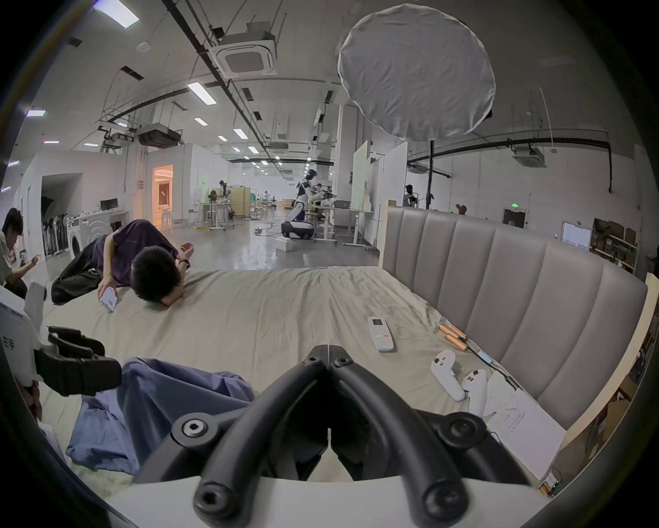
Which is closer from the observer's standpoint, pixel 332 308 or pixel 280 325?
pixel 280 325

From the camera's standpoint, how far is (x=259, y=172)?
6.42 metres

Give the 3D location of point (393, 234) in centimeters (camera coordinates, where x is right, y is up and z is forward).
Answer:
(31.7, 15.0, 93.4)

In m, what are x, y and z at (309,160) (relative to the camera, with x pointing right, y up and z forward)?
(-0.755, 3.773, 6.450)

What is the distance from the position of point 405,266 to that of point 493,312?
0.47 m

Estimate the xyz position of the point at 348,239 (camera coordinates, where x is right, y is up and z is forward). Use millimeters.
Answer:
(431, 554, 4359)

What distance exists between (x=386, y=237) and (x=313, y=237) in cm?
333.7

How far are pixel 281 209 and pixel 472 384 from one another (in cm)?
706.6

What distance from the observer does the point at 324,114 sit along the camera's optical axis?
5.48 metres

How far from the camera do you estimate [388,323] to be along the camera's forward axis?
56.8 cm

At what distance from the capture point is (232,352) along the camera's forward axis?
40.0cm

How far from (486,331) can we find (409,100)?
3.610ft

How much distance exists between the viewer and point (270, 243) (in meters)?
3.69

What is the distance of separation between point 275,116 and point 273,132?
2.369ft

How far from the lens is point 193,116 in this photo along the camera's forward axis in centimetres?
436.2

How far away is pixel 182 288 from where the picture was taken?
62.1cm

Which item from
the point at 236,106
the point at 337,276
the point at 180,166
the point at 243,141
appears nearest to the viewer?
the point at 337,276

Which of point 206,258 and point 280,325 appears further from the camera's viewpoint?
point 206,258

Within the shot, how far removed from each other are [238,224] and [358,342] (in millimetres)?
6016

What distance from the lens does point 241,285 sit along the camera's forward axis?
75.0 cm

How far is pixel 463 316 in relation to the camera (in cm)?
50.7

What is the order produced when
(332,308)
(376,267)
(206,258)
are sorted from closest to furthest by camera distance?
(332,308)
(376,267)
(206,258)

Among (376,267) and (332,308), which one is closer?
(332,308)
